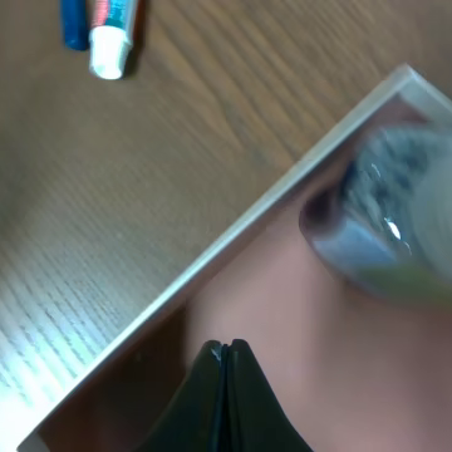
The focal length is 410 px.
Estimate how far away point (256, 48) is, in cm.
25.1
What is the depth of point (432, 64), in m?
0.248
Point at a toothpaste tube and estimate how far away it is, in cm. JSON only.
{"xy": [118, 26], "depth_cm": 23.2}
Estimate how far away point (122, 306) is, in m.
0.227
